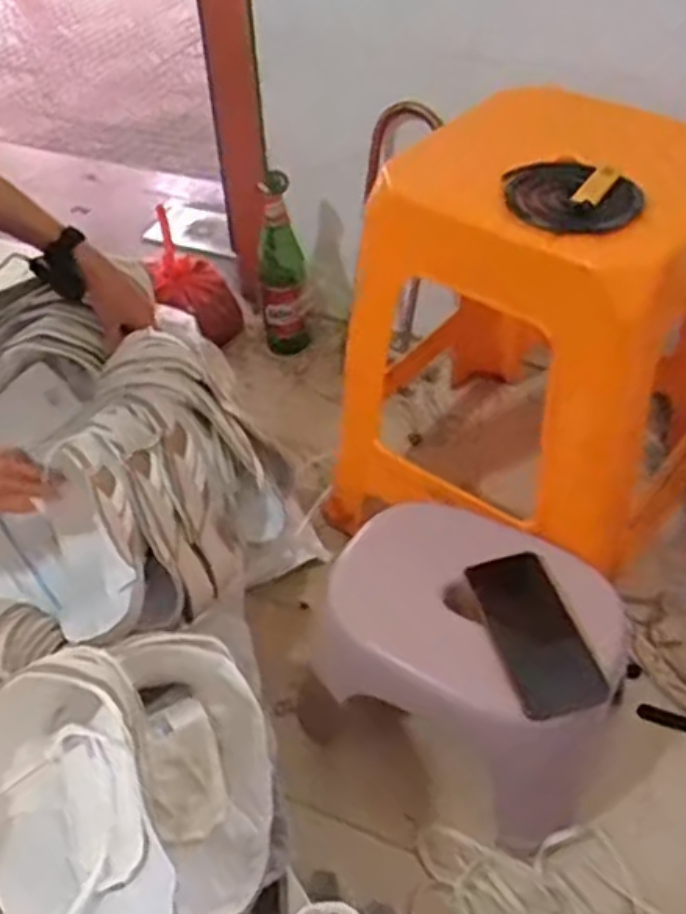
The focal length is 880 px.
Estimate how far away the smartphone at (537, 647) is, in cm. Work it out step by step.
Edge pixels: (500, 558), (573, 714)
Actual size across the view ≈ 15.7 cm
Size in the image = √((573 - 500)² + (714 - 558)²) = 172 px
Distance = focal length × actual size / size in the image = 880 × 15.7 / 172 = 80.3 cm
